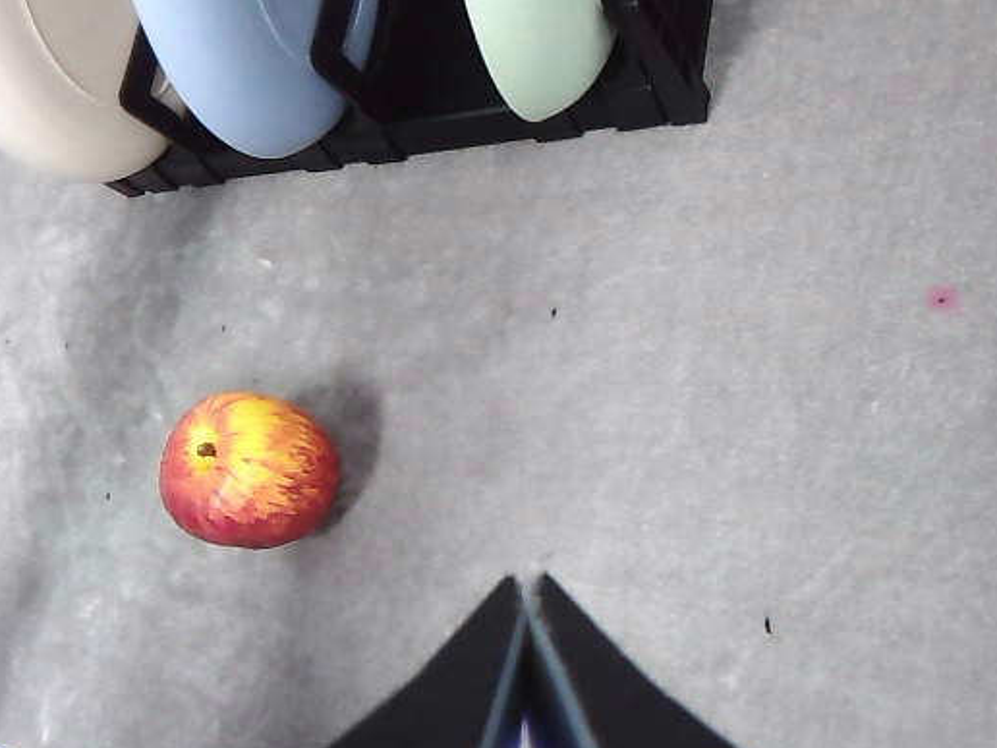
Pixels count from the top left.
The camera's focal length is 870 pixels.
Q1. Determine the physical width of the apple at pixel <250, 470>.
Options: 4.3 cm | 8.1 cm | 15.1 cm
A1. 8.1 cm

